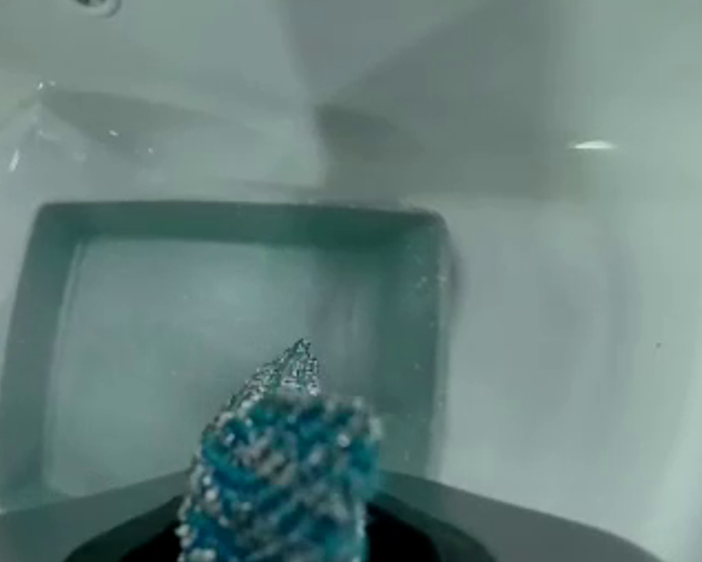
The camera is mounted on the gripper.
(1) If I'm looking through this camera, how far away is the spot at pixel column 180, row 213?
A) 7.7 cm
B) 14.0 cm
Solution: B)
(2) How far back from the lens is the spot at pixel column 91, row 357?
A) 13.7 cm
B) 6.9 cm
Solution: A)
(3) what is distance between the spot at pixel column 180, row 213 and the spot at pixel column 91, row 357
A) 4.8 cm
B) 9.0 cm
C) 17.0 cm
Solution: B)
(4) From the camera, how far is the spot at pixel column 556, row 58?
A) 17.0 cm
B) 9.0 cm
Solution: B)
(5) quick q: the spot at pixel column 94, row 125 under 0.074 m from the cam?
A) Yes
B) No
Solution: B)
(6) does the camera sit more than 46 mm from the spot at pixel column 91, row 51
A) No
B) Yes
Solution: B)
